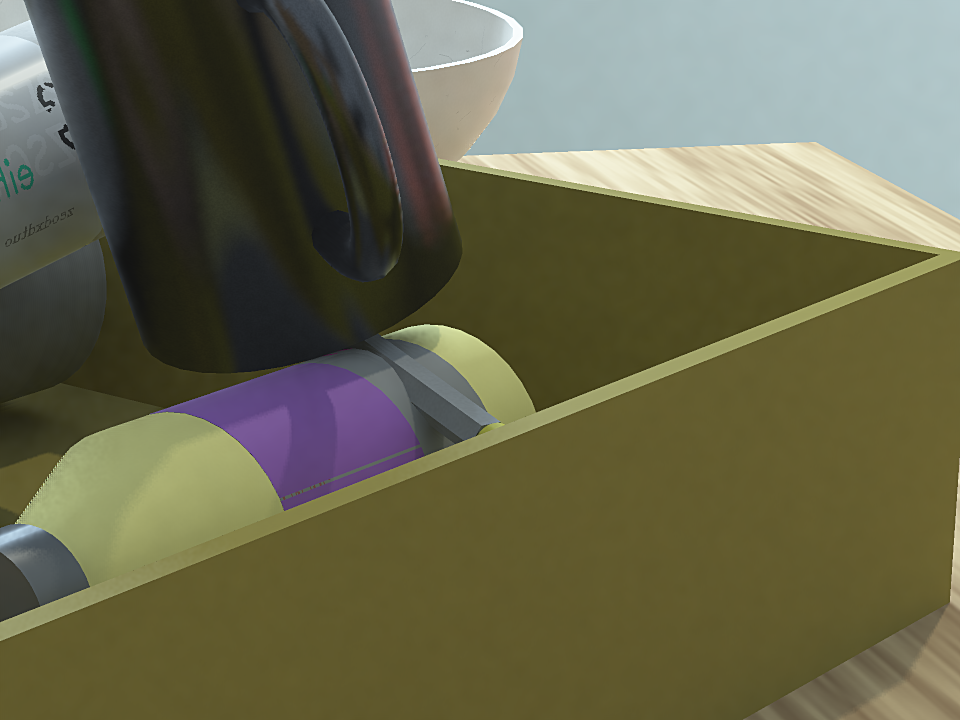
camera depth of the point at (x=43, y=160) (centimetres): 71
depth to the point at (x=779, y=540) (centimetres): 64
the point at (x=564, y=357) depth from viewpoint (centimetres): 75
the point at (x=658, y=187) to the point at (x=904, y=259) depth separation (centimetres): 39
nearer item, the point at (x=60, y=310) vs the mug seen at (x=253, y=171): mug seen at (x=253, y=171)
